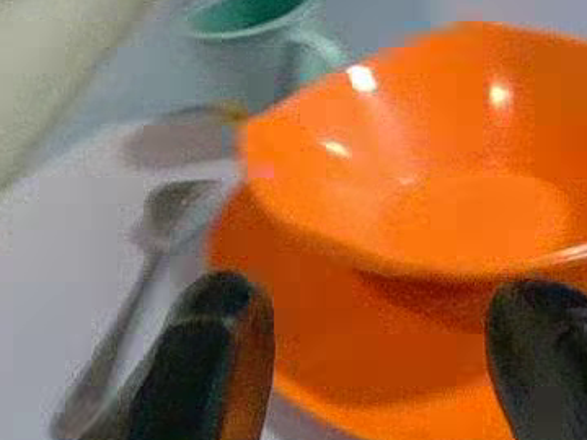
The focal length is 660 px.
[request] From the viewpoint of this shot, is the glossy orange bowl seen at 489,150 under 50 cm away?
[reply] Yep.
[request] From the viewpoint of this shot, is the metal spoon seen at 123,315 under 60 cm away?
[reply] Yep.
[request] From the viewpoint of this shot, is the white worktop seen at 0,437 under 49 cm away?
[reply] Yep.
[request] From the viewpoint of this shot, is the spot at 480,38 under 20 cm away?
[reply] Nope.
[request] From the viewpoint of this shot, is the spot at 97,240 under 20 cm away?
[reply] Nope.
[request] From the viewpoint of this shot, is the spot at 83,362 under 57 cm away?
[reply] Yep.
